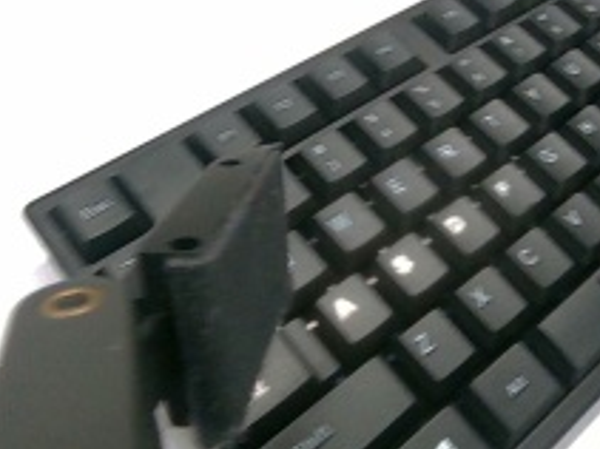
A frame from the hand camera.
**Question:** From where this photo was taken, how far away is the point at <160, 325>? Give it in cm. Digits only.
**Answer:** 8.1

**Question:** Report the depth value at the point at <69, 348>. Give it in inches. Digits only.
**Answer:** 2.9

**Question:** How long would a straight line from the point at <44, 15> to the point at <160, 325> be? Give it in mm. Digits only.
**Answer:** 179

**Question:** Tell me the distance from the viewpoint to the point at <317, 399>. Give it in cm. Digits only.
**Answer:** 14.1

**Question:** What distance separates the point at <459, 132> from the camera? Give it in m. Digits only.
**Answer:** 0.173

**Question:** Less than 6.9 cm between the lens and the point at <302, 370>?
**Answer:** no

